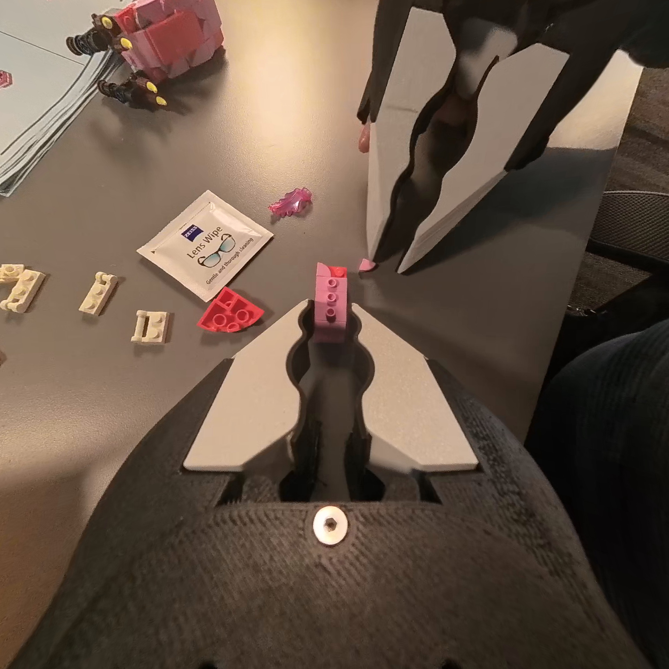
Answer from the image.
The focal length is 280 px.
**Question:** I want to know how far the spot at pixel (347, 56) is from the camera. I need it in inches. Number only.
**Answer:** 8.4

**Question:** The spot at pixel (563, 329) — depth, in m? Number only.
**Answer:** 0.275

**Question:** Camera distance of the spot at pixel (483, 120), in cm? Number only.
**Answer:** 12.1

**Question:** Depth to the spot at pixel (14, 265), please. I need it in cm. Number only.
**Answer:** 14.4

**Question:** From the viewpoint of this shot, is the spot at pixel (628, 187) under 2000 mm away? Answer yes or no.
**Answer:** yes

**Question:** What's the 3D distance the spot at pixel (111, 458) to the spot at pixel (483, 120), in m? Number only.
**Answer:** 0.221

